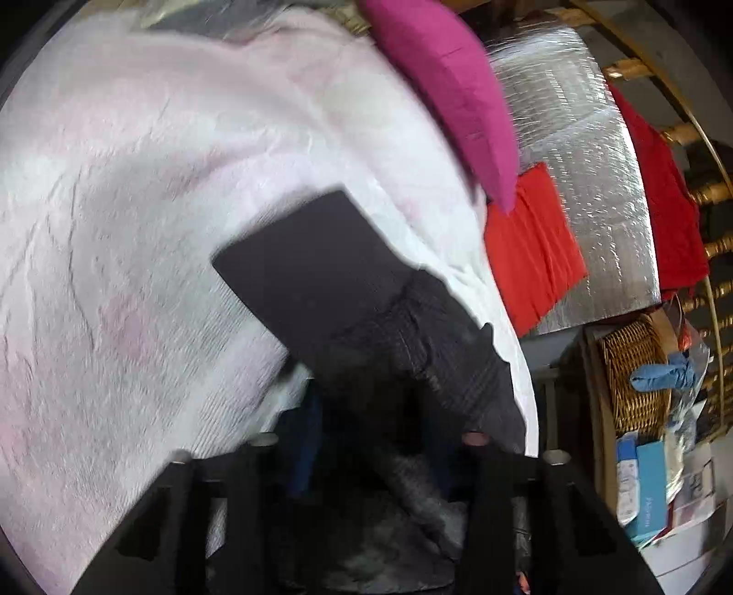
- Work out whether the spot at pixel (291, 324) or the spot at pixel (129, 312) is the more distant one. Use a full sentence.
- From the camera's viewpoint, the farther of the spot at pixel (291, 324) and the spot at pixel (129, 312) is the spot at pixel (291, 324).
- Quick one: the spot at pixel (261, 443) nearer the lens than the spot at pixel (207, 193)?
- Yes
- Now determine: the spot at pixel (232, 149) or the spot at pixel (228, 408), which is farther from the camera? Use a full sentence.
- Of the spot at pixel (232, 149) and the spot at pixel (228, 408), the one with the larger depth is the spot at pixel (232, 149).
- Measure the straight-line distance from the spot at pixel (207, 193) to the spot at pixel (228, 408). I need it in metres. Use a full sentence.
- As the crow flies, the spot at pixel (207, 193) to the spot at pixel (228, 408) is 0.116 meters.
